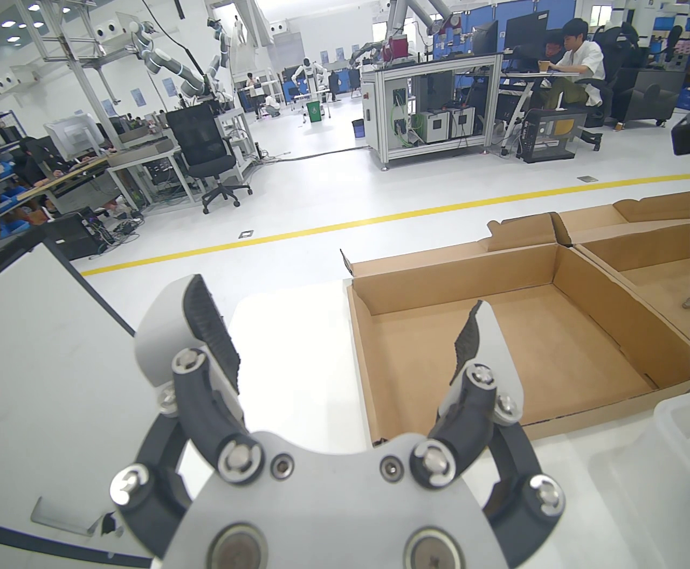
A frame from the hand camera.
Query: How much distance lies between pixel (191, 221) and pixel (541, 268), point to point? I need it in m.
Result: 3.17
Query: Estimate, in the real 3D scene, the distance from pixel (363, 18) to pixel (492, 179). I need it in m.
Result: 4.35
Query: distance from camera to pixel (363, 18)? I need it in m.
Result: 4.25
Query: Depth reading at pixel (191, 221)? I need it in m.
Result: 2.80
